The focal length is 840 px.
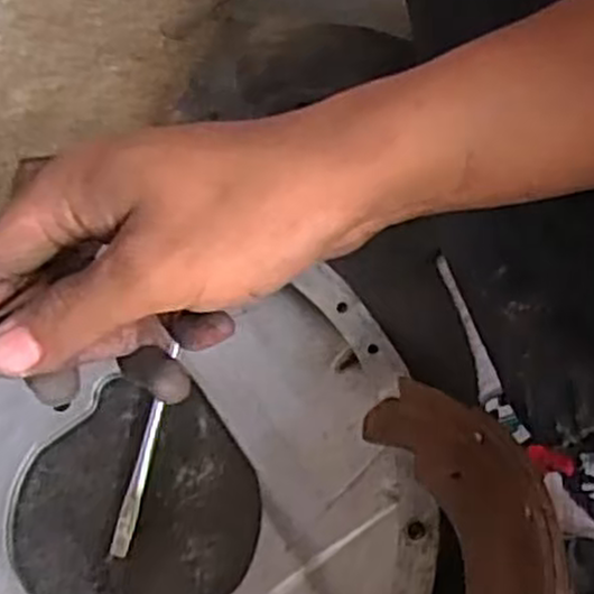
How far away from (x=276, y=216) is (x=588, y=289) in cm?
18.0

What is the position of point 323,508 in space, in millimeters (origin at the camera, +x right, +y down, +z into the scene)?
(18, 122, 498)

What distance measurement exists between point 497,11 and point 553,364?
0.591ft

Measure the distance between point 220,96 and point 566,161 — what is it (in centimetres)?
35.9

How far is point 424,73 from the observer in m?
0.282

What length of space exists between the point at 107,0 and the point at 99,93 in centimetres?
7.2

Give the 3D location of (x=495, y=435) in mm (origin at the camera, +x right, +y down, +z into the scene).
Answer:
(90, 62, 371)

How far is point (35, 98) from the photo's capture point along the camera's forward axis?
0.605 metres

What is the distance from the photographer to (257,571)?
1.647 feet

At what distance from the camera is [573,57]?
0.276 metres

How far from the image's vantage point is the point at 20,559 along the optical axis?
0.537 meters

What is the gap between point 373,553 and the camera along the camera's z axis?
1.587 feet

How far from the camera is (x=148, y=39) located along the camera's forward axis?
60.9cm

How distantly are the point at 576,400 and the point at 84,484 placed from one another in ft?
1.022

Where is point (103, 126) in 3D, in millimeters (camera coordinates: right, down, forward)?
(-124, -115, 597)

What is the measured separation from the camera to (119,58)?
603 millimetres

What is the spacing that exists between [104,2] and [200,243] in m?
0.413

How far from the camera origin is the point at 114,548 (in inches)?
20.46
